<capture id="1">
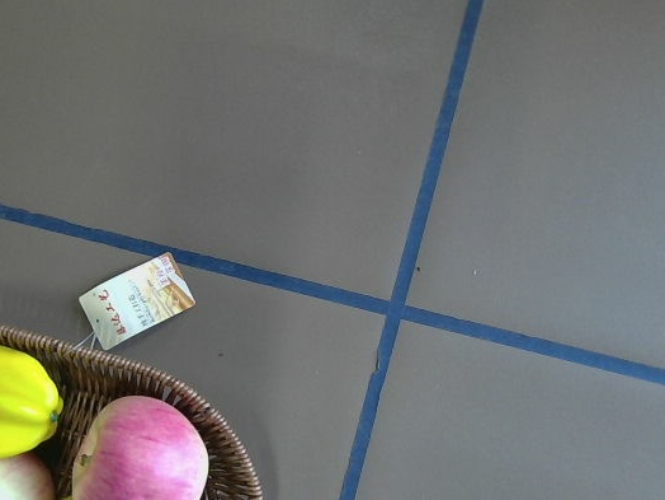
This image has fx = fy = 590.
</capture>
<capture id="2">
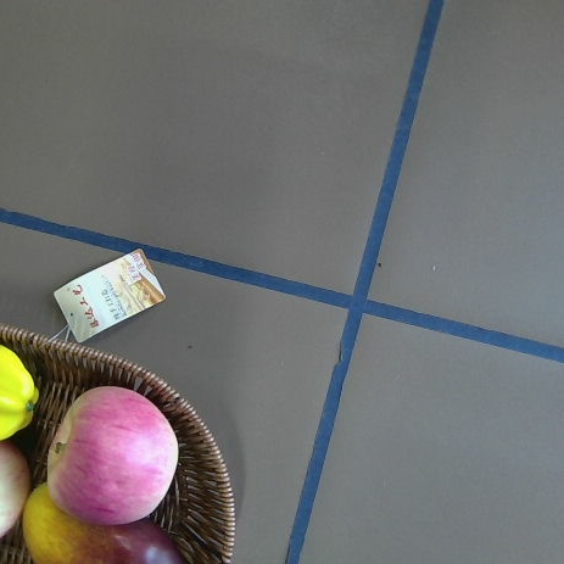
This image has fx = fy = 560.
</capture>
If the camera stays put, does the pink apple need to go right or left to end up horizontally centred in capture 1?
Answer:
right
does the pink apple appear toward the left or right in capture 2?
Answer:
left
